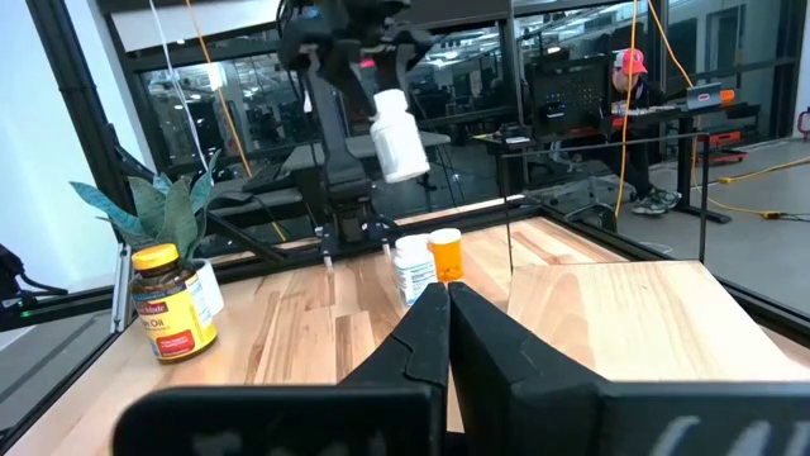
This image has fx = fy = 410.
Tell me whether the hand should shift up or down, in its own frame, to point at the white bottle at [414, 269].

You'd move down.

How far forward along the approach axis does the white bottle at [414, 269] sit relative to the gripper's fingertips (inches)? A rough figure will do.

Around 15 inches forward.

